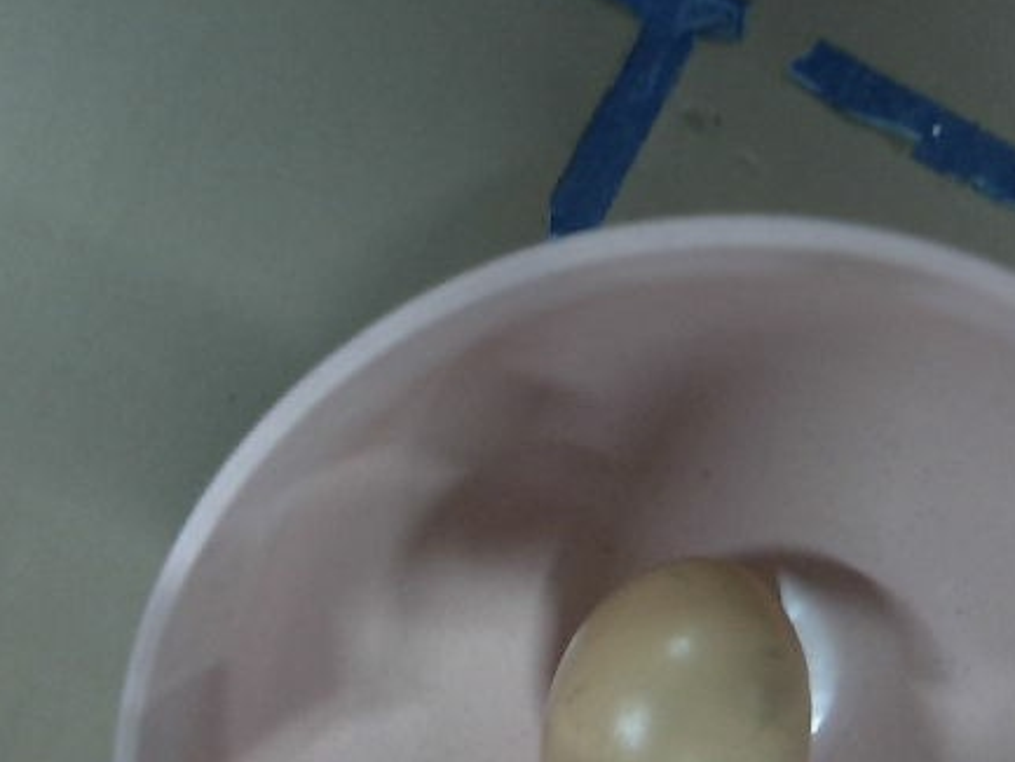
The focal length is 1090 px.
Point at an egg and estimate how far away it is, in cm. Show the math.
Pixel: (678, 709)
Edge pixels: (542, 739), (809, 739)
Size in the image = 809 - 542 = 267 px
Real size ≈ 4.2 cm
Distance = focal length * real size / size in the image = 1090 * 4.2 / 267 = 17.1 cm
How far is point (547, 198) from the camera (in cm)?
18.8
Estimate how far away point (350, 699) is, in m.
0.179
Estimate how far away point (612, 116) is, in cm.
18.6
